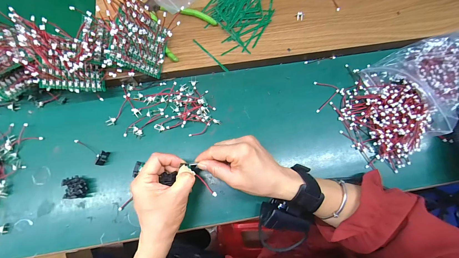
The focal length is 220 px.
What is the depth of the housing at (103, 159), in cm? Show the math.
Edges: (103, 150), (100, 165)
Real span ≈ 2.5 cm
Span in pixels = √((103 − 100)² + (165 − 150)²) = 15 px
Depth = focal length × real span / span in pixels = 220 × 2.5 / 15 = 36.7 cm
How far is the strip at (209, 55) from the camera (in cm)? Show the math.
Edges: (192, 39), (227, 71)
Real span ≈ 8.1 cm
Span in pixels = √((227 − 192)² + (71 − 39)²) = 47 px
Depth = focal length × real span / span in pixels = 220 × 8.1 / 47 = 37.9 cm
